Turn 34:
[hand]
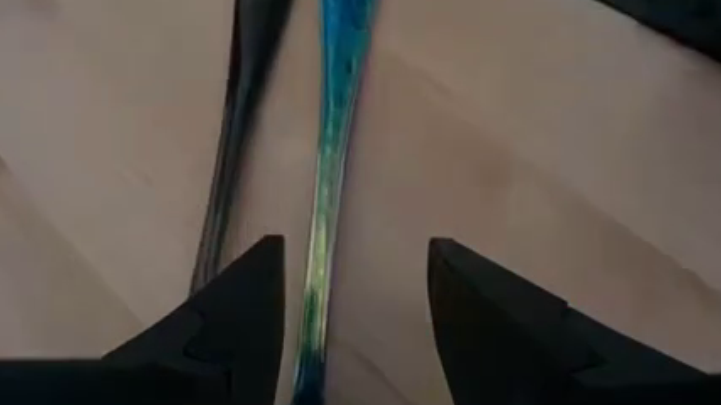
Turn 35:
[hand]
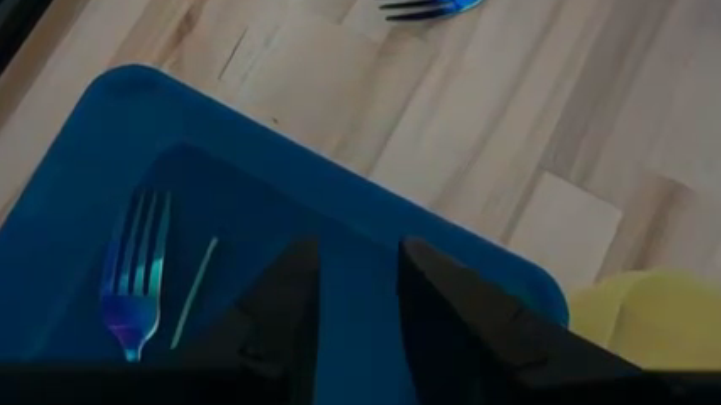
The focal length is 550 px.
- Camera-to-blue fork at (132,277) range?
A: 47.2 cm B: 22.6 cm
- B
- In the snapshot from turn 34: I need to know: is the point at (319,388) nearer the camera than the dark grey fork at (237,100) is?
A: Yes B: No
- A
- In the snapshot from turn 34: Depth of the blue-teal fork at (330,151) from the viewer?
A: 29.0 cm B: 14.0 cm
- B
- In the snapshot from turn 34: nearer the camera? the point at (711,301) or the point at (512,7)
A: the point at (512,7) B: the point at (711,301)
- B
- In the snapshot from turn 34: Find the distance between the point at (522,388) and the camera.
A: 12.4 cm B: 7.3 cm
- B
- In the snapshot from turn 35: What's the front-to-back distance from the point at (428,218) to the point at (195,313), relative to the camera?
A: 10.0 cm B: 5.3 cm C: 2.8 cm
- B
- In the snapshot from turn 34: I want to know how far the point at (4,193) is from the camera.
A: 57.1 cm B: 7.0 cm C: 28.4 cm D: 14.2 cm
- D
